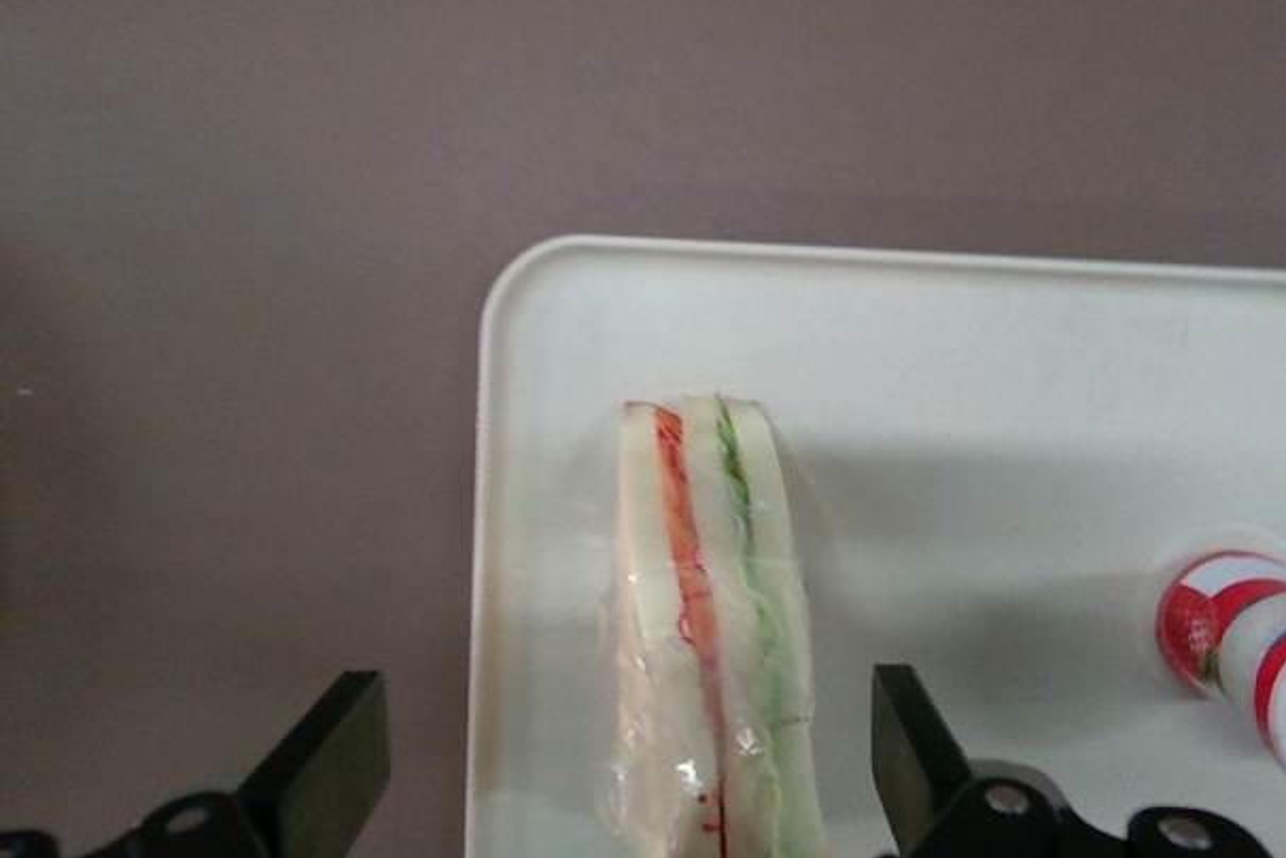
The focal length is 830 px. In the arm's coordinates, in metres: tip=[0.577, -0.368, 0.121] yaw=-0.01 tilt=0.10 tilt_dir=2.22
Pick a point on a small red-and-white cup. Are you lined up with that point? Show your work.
Small red-and-white cup: pixel (1253, 631)
Where the gripper would land: (649, 561)
Offset right in the picture: about 0.169 m
Offset up in the picture: about -0.028 m
Picture right, in the arm's axes = (cos(yaw), sin(yaw)) = (cos(-0.01), sin(-0.01)) = (1.000, -0.010)
Picture up, in the arm's axes = (-sin(yaw), cos(yaw)) = (0.010, 1.000)
Move = offset right * picture right + offset up * picture up = 0.169 * (1.000, -0.010) + (-0.028) * (0.010, 1.000) = (0.169, -0.030) m
New position = tip + move = (0.577, -0.368) + (0.169, -0.030) = (0.746, -0.398) m
Length of the move = sqrt(0.169^2 + (-0.030)^2) = 0.172 m
Lined up (within 0.02 m)? 0.172 >= 0.02, so no
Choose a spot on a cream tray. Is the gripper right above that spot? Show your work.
Cream tray: pixel (1019, 389)
Where the gripper would land: (649, 561)
Offset right in the picture: about 0.117 m
Offset up in the picture: about 0.037 m
Picture right, in the arm's axes = (cos(yaw), sin(yaw)) = (cos(-0.01), sin(-0.01)) = (1.000, -0.010)
Picture up, in the arm's axes = (-sin(yaw), cos(yaw)) = (0.010, 1.000)
Move = offset right * picture right + offset up * picture up = 0.117 * (1.000, -0.010) + 0.037 * (0.010, 1.000) = (0.117, 0.036) m
New position = tip + move = (0.577, -0.368) + (0.117, 0.036) = (0.694, -0.332) m
Length of the move = sqrt(0.117^2 + 0.036^2) = 0.122 m
Lined up (within 0.02 m)? 0.122 >= 0.02, so no
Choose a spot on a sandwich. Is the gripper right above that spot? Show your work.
Sandwich: pixel (714, 644)
Where the gripper would land: (649, 561)
Offset right in the picture: about 0.016 m
Offset up in the picture: about -0.016 m
Picture right, in the arm's axes = (cos(yaw), sin(yaw)) = (cos(-0.01), sin(-0.01)) = (1.000, -0.010)
Picture up, in the arm's axes = (-sin(yaw), cos(yaw)) = (0.010, 1.000)
Move = offset right * picture right + offset up * picture up = 0.016 * (1.000, -0.010) + (-0.016) * (0.010, 1.000) = (0.016, -0.016) m
New position = tip + move = (0.577, -0.368) + (0.016, -0.016) = (0.593, -0.384) m
Length of the move = sqrt(0.016^2 + (-0.016)^2) = 0.023 m
Lined up (within 0.02 m)? 0.023 >= 0.02, so no
